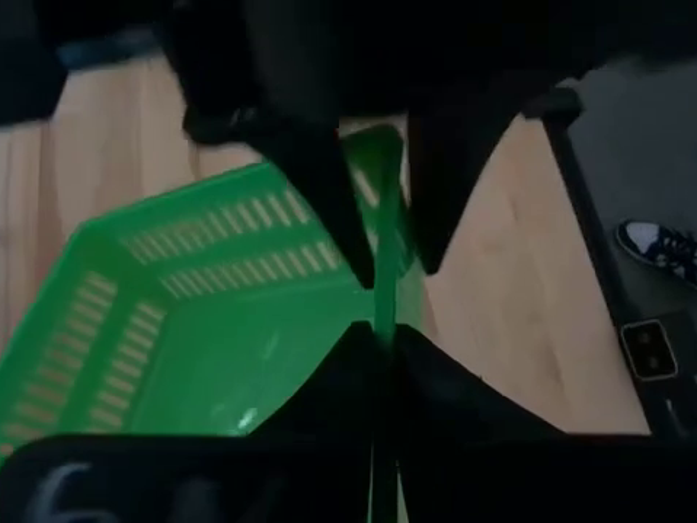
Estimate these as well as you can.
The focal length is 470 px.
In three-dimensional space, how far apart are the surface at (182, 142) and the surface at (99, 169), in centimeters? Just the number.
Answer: 7.9
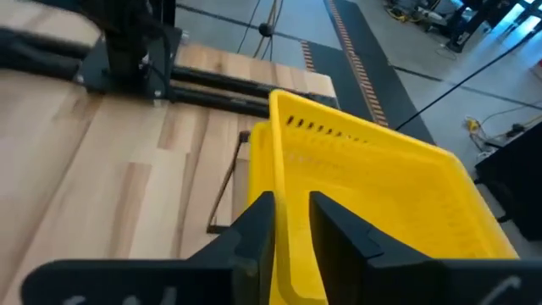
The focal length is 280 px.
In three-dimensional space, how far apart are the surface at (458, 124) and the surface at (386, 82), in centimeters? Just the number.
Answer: 74.6
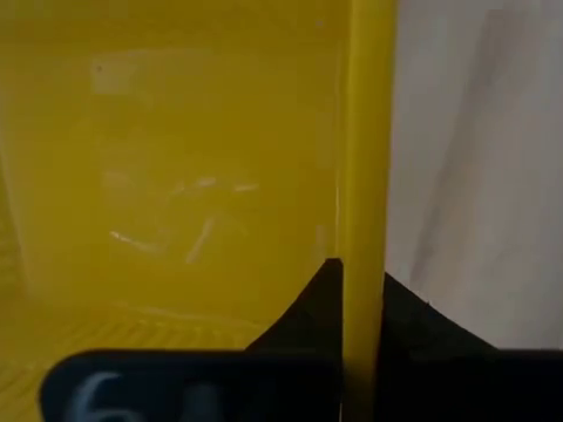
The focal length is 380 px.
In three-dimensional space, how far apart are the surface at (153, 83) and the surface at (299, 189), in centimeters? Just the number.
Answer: 8.9
